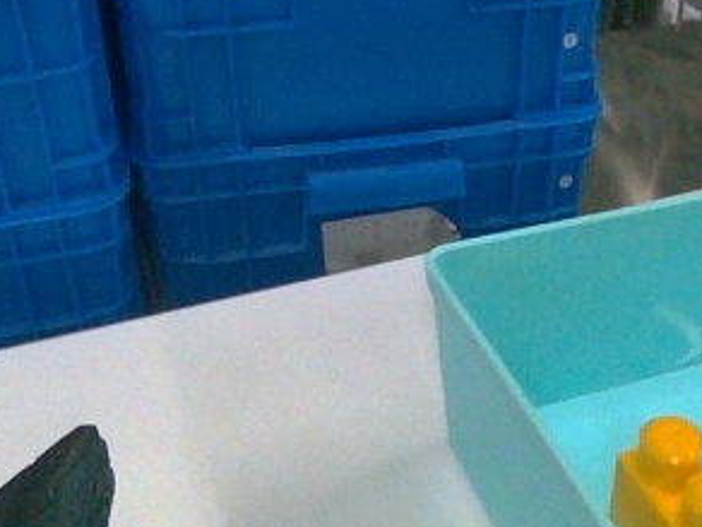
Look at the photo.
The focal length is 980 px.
Which is farther from the spot the photo was taken from, the spot at pixel (621, 323) or the spot at pixel (395, 92)?
The spot at pixel (395, 92)
Give the range difference of the spot at pixel (294, 56) relative to the spot at pixel (628, 393).
11.4 centimeters
Please tell me the depth of the spot at pixel (102, 256) as seen from the camera.
58.2 centimeters
What's the camera depth reading for the spot at pixel (686, 460)?
35.7 centimeters
